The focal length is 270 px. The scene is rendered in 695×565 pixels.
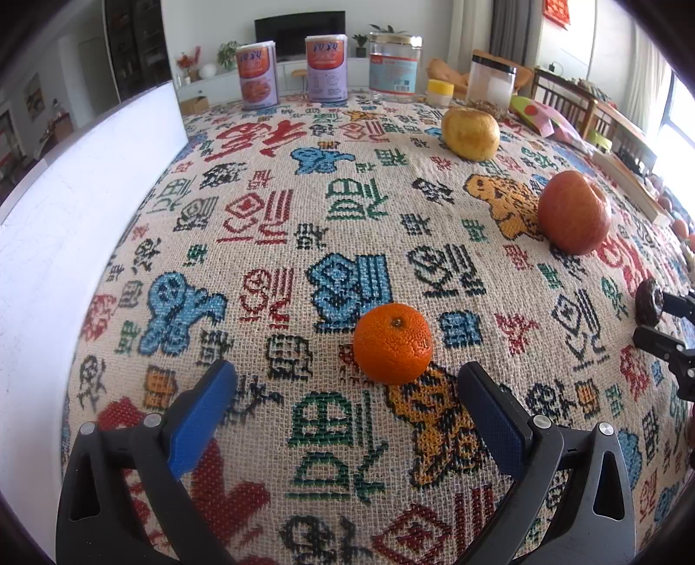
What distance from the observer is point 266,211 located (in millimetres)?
181

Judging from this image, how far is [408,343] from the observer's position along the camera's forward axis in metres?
0.095

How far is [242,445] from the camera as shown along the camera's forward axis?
0.092m

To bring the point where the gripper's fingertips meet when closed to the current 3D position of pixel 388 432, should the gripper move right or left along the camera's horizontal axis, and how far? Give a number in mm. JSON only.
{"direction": "right", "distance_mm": 18}

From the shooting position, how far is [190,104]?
5.858 feet

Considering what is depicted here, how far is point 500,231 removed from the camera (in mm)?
168

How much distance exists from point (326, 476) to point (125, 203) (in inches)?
10.24

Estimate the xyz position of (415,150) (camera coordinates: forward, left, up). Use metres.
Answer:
(0.237, -0.072, 0.137)

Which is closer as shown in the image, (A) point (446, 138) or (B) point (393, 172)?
(B) point (393, 172)

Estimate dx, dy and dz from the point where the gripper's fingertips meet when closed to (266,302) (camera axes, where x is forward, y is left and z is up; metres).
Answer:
(0.005, 0.040, 0.027)

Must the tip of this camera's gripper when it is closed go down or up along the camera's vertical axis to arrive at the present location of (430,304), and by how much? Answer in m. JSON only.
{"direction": "up", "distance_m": 0.026}

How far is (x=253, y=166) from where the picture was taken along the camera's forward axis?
225 millimetres

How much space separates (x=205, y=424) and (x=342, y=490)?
0.058m

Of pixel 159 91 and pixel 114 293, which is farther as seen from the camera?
pixel 159 91

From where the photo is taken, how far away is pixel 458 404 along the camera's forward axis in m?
0.102

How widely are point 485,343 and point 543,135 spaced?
464 millimetres

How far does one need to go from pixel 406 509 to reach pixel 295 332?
0.095 m

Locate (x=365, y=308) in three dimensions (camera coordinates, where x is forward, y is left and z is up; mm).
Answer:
(132, -11, -10)

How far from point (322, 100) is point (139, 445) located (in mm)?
455

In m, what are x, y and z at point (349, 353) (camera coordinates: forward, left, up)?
(0.119, -0.003, -0.030)

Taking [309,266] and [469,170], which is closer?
[309,266]

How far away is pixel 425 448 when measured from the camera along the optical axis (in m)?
0.092

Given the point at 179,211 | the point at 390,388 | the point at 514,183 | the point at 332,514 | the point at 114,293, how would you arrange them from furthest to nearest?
1. the point at 514,183
2. the point at 179,211
3. the point at 114,293
4. the point at 390,388
5. the point at 332,514

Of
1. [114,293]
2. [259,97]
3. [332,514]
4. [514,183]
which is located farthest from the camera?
[259,97]

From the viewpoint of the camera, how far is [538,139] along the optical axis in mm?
326

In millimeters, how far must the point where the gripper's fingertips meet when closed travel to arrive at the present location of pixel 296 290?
42

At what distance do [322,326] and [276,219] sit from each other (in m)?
0.088
